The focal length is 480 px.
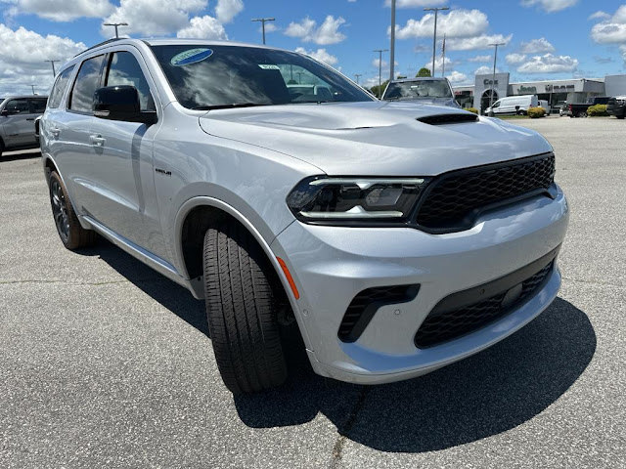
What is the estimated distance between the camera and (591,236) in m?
4.57

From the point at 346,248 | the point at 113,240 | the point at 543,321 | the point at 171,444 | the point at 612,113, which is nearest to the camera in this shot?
the point at 346,248

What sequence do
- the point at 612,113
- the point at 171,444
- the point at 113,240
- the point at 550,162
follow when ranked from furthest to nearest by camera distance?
1. the point at 612,113
2. the point at 113,240
3. the point at 550,162
4. the point at 171,444

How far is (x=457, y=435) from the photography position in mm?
1980

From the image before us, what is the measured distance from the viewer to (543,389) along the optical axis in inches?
88.2

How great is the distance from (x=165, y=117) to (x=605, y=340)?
2.66 m

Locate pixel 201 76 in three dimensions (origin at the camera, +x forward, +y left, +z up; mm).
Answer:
(2762, 639, 901)

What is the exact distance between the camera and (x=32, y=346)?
9.34ft

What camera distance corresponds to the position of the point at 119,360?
266cm

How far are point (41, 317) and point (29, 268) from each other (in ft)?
4.10

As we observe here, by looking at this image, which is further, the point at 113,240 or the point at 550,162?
the point at 113,240

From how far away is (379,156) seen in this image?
1752mm

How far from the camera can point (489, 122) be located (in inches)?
94.5

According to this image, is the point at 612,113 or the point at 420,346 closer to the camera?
the point at 420,346

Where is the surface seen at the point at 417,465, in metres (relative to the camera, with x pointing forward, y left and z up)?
(1.83, -0.39, -0.88)

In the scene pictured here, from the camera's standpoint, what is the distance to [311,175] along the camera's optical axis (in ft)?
5.67

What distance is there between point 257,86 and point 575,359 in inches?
91.3

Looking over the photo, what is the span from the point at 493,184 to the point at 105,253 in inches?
151

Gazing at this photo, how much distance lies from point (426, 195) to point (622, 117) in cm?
3237

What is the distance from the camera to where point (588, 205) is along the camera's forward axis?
5.90 metres

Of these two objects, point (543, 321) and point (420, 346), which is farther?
point (543, 321)

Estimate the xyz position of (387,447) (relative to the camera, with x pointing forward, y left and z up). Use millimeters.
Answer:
(1938, -299, -855)

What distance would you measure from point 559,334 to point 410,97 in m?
9.73
